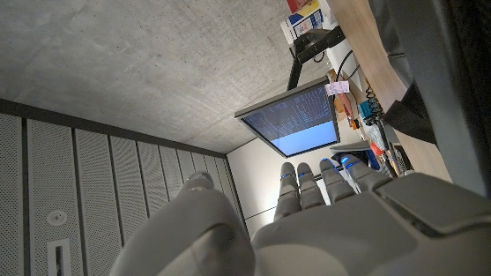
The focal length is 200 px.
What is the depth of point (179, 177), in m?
1.852
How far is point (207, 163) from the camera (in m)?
2.289
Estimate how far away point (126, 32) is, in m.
0.928
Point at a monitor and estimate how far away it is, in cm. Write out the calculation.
Pixel: (293, 121)
Edges: (259, 138), (333, 108)
Apparent size = √((333 − 259)² + (138 − 108)²) = 80 px
Real size ≈ 35.5 cm
Distance from the camera = focal length × real size ÷ apparent size = 200 × 35.5 ÷ 80 = 88.8 cm
